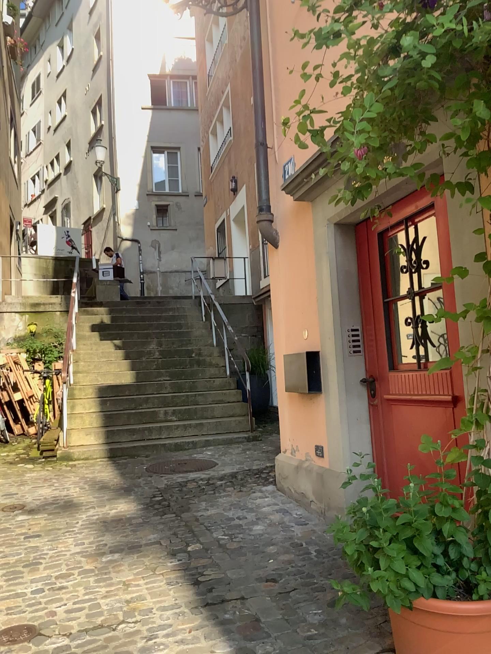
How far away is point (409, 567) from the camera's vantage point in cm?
178

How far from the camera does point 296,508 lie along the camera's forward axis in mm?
3830

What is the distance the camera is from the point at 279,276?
4.22 m

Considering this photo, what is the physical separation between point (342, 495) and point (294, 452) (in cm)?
95

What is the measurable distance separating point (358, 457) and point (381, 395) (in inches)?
47.4

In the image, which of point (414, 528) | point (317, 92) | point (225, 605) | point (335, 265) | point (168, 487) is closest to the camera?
point (414, 528)

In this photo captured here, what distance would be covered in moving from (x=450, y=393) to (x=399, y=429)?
0.60m

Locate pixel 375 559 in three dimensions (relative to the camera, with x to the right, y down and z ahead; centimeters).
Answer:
(47, 85, 196)

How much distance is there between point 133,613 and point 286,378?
6.56 feet

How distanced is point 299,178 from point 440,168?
1.43 metres

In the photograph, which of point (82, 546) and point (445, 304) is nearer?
point (445, 304)

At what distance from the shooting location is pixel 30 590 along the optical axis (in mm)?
2766

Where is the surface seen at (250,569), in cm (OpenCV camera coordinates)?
(2, 129, 285)

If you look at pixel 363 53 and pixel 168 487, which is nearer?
pixel 363 53

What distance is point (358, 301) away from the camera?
138 inches

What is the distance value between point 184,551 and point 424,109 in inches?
103

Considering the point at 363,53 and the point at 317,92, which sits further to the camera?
the point at 317,92

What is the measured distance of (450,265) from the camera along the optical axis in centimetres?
237

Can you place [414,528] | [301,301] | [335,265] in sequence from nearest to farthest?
[414,528] → [335,265] → [301,301]

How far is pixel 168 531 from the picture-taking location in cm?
353

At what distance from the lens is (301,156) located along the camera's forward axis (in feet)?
12.1

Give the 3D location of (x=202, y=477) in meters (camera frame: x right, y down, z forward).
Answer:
(-0.39, 1.36, 4.82)

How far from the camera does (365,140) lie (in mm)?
1806
